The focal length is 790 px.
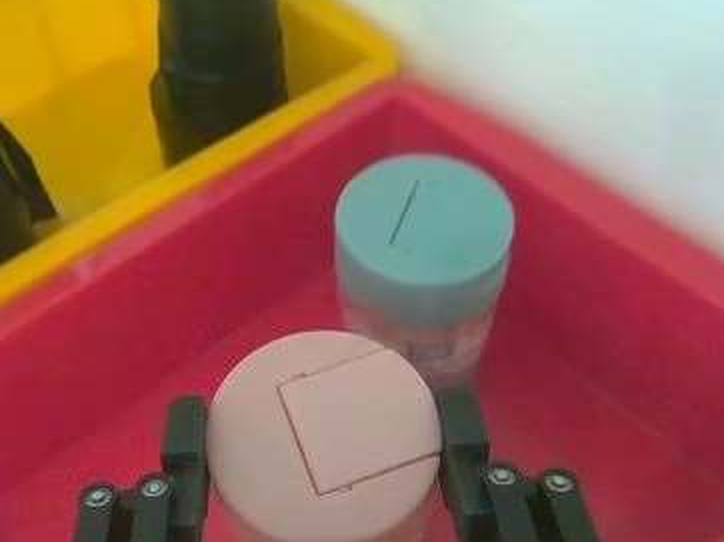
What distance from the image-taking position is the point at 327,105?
0.902 feet

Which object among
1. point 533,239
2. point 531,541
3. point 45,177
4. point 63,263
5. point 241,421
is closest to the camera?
point 531,541

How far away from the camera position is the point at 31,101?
37.0 centimetres

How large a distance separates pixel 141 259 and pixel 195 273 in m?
0.024

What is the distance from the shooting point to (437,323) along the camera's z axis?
0.218 meters

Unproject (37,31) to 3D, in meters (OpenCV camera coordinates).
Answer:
(-0.152, -0.113, 0.355)

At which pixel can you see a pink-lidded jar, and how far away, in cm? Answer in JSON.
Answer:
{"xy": [321, 415], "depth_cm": 16.0}

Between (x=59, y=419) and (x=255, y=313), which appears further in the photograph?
(x=255, y=313)

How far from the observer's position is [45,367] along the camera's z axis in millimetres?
228

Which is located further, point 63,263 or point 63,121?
point 63,121

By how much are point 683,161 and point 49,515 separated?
224mm

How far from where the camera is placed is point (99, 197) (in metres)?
0.337

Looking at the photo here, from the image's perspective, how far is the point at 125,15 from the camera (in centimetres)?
38.3

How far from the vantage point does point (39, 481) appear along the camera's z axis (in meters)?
0.251

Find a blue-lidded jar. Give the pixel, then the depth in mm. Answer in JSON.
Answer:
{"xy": [423, 239], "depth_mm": 215}

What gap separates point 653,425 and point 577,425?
0.024 meters

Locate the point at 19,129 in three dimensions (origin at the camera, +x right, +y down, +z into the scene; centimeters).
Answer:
(-16.3, -6.8, 36.2)

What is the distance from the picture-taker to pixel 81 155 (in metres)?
0.352

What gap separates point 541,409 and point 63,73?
27.3 cm
